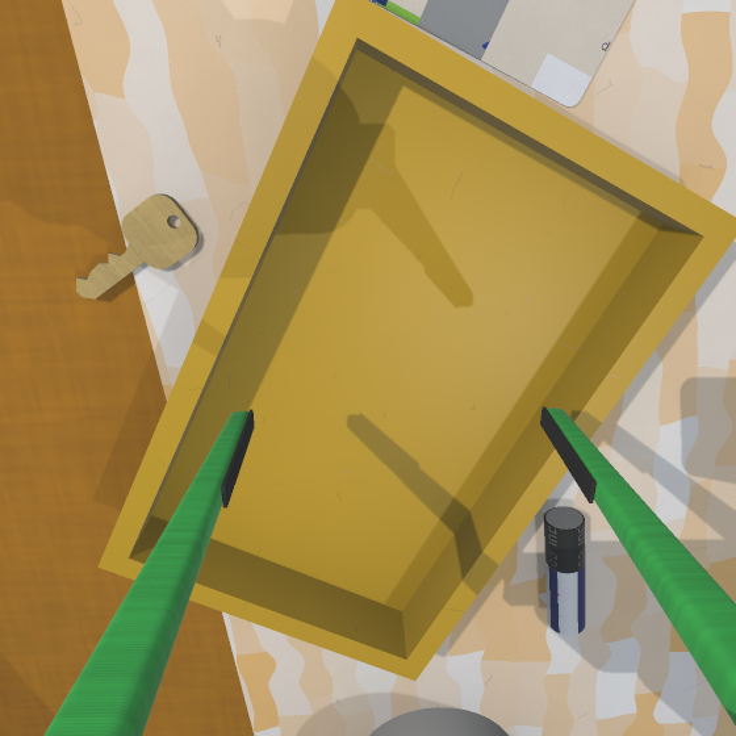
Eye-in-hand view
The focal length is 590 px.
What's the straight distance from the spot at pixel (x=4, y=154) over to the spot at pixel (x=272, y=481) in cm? 13.3cm
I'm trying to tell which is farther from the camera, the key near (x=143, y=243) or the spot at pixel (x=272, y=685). the spot at pixel (x=272, y=685)
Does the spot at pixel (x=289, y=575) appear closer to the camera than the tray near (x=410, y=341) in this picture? no
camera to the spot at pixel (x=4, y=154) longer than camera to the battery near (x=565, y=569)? no
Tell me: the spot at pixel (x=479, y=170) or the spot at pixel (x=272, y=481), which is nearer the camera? the spot at pixel (x=479, y=170)
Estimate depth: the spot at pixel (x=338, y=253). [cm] 18.3cm
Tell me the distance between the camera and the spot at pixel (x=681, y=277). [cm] 16.4cm
